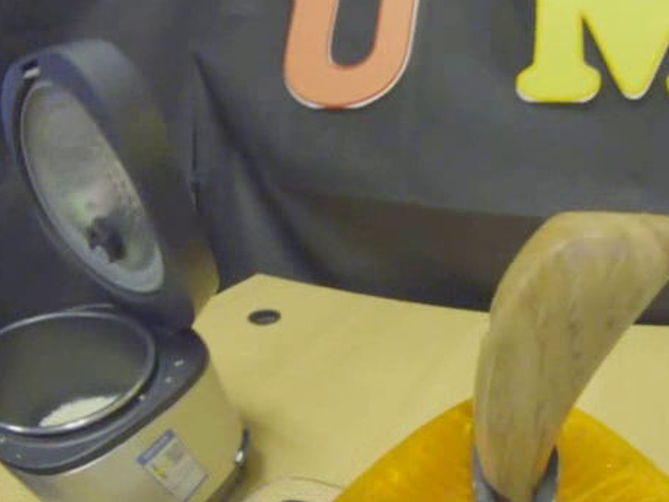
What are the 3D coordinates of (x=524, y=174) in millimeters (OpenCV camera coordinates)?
(255, -119, 603)

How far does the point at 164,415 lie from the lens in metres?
0.287

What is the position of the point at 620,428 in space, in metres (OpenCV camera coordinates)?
(0.260, 0.206, 0.376)

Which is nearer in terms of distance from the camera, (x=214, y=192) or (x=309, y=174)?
(x=309, y=174)

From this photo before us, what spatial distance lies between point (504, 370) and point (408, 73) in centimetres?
70.2

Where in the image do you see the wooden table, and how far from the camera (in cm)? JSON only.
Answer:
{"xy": [369, 370], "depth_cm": 57.5}

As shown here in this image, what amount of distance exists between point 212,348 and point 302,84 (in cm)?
53.4

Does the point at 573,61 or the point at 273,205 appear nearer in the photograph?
the point at 573,61

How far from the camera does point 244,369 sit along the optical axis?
611mm

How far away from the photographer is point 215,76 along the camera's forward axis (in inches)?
37.61

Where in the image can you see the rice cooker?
(93, 414)

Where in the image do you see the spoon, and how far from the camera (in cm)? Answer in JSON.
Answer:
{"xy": [572, 327], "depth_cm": 7.8}

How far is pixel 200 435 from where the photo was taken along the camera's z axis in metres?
0.313

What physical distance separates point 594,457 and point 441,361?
489 millimetres

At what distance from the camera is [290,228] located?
944 mm

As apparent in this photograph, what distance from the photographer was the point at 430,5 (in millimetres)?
651

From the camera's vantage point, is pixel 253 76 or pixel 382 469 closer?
pixel 382 469

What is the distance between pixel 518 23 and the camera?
0.561 metres

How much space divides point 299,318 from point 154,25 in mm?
791

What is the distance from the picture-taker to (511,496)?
3.50 inches
